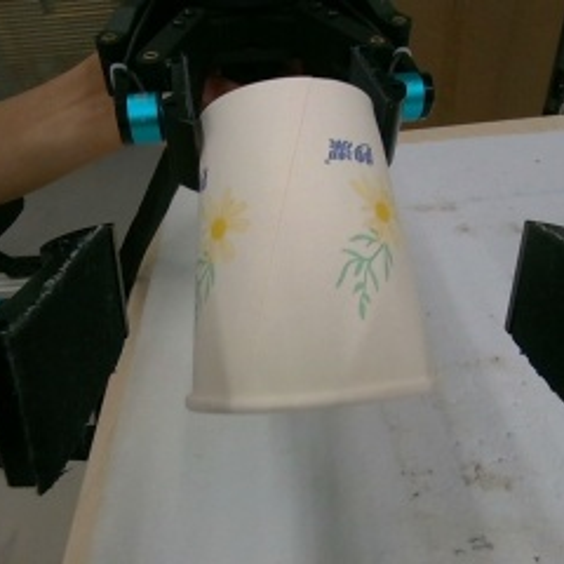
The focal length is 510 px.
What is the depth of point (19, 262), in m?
1.507
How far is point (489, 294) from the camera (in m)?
0.327
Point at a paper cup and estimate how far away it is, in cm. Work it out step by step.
Pixel: (309, 337)
Opposite edges: (310, 78), (310, 405)
Size in the image = 405 - 78 = 327 px
Actual size ≈ 8.4 cm
Distance from the camera = focal length * actual size / size in the image = 510 * 8.4 / 327 = 13.1 cm
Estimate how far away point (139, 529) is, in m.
0.222
